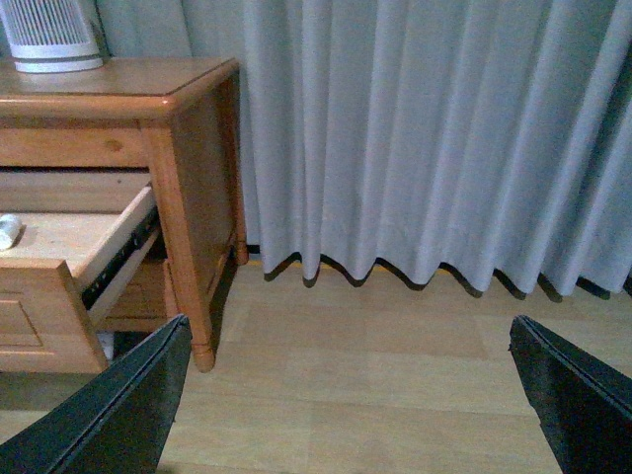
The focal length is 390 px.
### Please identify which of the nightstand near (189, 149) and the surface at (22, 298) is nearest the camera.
The surface at (22, 298)

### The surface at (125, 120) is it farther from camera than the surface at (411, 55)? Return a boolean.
False

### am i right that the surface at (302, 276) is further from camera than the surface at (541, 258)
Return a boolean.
True

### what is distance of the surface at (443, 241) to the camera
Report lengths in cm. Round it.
91 cm

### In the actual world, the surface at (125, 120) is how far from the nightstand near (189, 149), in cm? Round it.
9 cm

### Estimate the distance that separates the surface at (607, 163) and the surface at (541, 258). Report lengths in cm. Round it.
23 cm

